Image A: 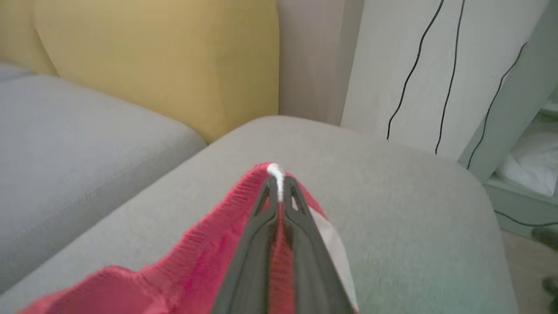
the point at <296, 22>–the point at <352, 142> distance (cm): 45.2
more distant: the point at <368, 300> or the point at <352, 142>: point at <352, 142>
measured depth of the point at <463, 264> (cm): 22.9
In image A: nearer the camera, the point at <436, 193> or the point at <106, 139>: point at <436, 193>
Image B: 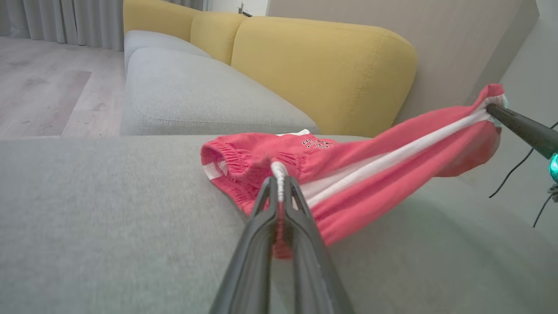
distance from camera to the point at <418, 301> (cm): 17.4
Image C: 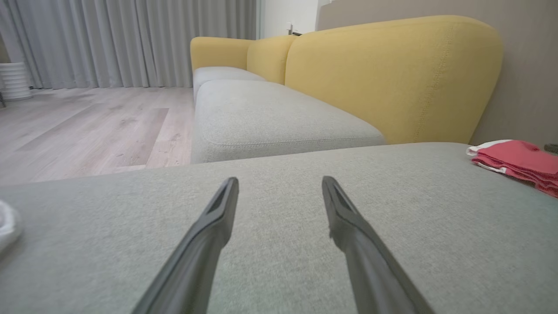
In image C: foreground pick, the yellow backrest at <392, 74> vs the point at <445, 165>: point at <445, 165>
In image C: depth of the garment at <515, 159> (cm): 32.4
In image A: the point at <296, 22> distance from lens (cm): 62.5
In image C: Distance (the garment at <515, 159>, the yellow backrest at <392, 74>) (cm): 45.9
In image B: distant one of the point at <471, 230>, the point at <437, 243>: point at <471, 230>
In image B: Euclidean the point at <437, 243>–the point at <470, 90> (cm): 70.9
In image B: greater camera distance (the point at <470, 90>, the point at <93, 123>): point at <93, 123>
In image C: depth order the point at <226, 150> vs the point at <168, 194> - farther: point at <226, 150>
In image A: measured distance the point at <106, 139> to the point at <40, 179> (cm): 12.9
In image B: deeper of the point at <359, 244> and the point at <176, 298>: point at <359, 244>
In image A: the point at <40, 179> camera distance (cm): 34.1
